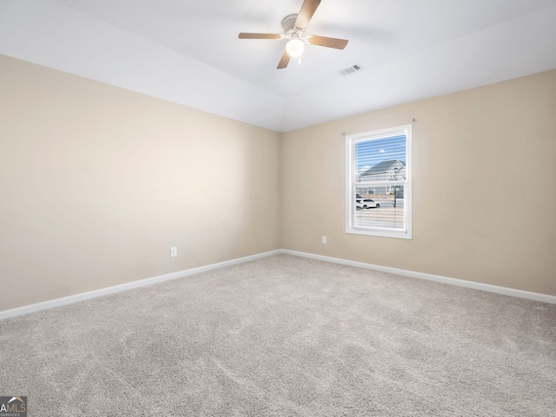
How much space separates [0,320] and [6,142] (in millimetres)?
1631

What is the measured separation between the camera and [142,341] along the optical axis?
2.03 meters

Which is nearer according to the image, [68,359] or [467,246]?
[68,359]

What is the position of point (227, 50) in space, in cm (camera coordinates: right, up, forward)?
(-57, 177, 292)

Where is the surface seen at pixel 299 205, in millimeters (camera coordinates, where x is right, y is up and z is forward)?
(412, 56, 5001)

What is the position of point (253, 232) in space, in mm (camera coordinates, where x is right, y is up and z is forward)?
(-450, -449, 4792)

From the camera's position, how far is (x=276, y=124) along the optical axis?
493 centimetres

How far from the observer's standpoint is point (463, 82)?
3110mm

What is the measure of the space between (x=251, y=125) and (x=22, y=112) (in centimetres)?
301

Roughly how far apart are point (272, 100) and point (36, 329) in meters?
4.00

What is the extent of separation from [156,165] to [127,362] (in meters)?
2.40

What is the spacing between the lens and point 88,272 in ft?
9.44

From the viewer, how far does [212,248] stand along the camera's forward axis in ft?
13.6

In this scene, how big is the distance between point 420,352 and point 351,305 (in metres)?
0.89

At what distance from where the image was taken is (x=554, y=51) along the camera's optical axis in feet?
8.27

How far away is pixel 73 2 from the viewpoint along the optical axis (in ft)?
7.22

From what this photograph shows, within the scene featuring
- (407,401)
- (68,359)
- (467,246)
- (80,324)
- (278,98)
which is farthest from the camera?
(278,98)

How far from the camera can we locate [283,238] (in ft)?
17.4

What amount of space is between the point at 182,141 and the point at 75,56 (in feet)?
4.60

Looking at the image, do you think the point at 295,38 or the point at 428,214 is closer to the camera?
the point at 295,38

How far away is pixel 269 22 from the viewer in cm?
248

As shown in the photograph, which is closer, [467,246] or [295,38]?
[295,38]

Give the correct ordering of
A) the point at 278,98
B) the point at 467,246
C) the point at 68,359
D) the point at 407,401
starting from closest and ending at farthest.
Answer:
the point at 407,401 → the point at 68,359 → the point at 467,246 → the point at 278,98
